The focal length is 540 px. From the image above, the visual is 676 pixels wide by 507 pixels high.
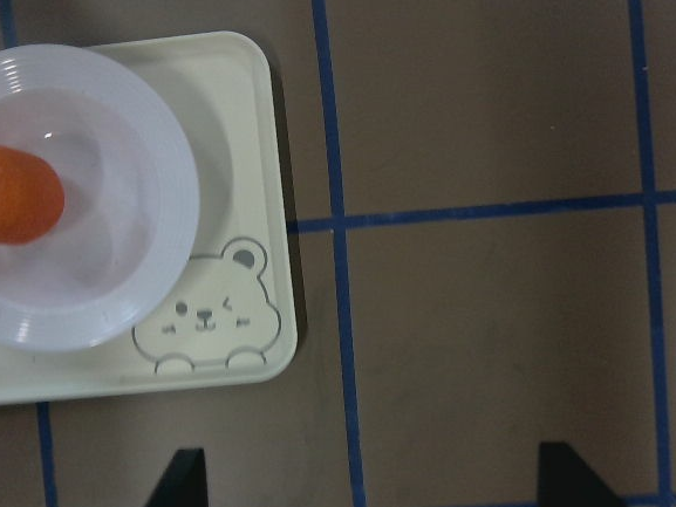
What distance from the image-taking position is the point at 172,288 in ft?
1.397

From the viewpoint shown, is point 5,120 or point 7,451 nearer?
point 5,120

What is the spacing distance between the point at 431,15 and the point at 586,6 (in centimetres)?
11.7

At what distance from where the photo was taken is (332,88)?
1.382ft

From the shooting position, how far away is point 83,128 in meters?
0.410

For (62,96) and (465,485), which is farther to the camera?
(465,485)

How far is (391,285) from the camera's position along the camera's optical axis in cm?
42.3

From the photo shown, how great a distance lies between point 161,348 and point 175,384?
0.031 meters

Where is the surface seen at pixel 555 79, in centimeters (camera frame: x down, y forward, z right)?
(-13.3, 41.9, 16.5)

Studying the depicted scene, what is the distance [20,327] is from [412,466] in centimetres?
32.7

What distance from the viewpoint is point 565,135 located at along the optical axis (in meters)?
0.420

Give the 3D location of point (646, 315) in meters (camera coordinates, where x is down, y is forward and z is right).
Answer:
(0.048, 0.422, 0.237)

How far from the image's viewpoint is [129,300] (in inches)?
16.47

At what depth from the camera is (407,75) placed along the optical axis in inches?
16.54

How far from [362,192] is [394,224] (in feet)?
0.114

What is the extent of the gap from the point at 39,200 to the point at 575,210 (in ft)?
1.287

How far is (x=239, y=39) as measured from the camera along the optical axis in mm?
415

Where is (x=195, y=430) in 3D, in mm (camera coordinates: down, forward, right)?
(140, 427, -113)

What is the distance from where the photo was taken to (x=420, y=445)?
16.79 inches

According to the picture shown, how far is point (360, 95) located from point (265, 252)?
0.463ft
